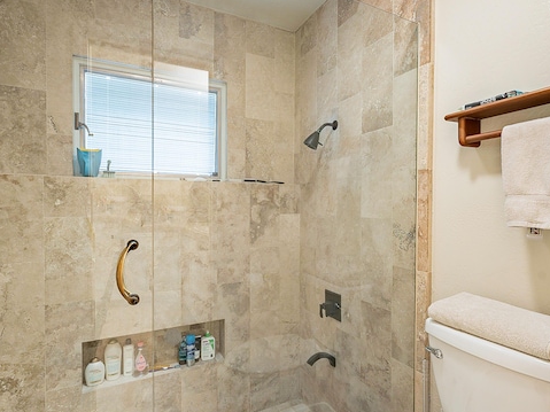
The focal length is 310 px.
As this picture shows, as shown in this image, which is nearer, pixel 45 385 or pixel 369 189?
pixel 369 189

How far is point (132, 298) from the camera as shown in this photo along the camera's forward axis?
5.13ft

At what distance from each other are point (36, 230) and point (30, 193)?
0.18 m

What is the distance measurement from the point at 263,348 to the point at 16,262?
1268mm

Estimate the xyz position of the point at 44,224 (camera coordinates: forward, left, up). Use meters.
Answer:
(1.62, 1.15, -0.09)

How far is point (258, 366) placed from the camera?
1.38 meters

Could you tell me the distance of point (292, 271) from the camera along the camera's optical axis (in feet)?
4.67

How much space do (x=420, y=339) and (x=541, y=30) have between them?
3.82ft

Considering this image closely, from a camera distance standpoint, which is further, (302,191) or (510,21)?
(302,191)

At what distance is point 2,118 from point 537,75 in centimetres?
222

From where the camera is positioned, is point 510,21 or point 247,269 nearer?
point 510,21

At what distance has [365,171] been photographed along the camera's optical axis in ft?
4.52

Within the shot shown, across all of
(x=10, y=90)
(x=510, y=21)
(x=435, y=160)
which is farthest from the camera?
(x=10, y=90)

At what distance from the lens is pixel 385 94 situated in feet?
4.44

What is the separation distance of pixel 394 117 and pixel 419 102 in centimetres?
11

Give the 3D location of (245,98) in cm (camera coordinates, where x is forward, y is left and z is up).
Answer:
(136, 12, 47)

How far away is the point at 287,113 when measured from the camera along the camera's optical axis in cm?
143

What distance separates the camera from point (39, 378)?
1.61 meters

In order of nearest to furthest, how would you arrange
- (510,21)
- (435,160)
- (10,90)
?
(510,21), (435,160), (10,90)

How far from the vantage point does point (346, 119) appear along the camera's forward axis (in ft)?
4.60

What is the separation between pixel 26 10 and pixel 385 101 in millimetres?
1799

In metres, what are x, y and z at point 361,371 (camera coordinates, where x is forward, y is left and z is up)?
(1.39, -0.39, -0.74)

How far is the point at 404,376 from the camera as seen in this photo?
4.28 feet
